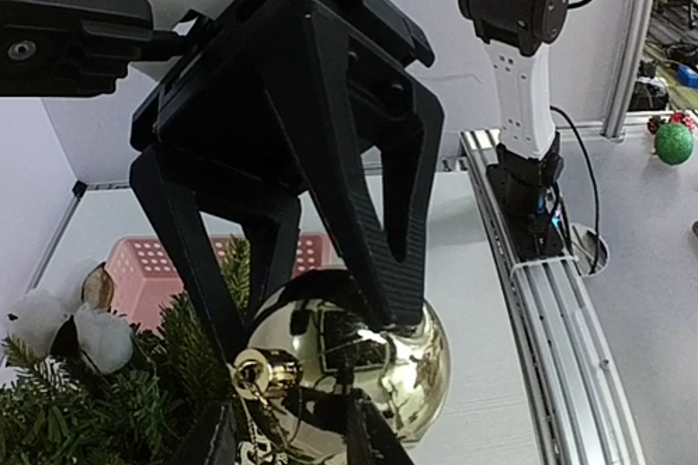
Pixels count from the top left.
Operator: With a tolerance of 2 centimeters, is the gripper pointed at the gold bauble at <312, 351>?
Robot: Yes
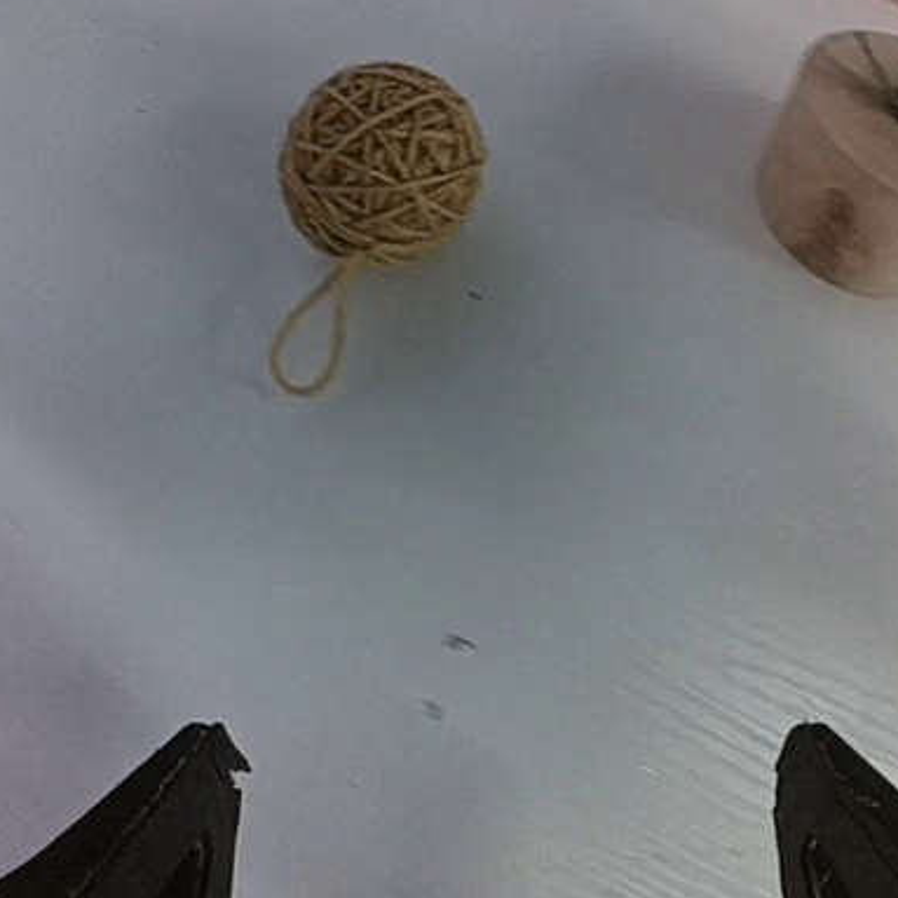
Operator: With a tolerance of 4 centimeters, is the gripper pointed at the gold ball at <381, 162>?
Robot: No
